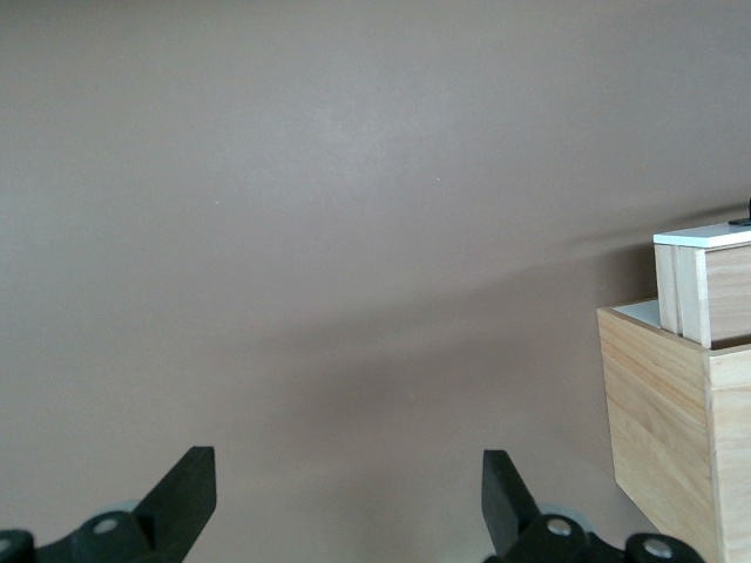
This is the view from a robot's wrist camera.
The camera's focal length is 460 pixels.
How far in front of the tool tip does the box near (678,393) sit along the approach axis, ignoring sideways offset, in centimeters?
Close to 28.1 cm.
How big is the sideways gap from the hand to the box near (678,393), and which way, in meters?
0.309 m right, more or less.
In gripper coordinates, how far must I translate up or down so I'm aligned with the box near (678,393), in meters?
Move 0.069 m down.
